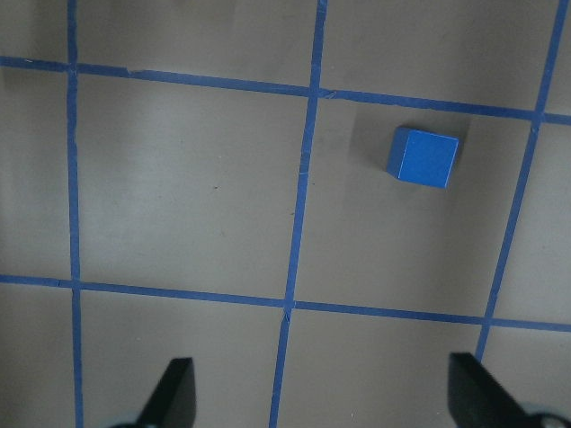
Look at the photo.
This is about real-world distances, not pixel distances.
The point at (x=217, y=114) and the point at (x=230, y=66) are 50 millimetres apart.
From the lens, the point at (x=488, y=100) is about 433 millimetres away.
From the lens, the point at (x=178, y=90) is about 429 millimetres away.
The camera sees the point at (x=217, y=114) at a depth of 435 millimetres.
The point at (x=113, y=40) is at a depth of 417 millimetres.
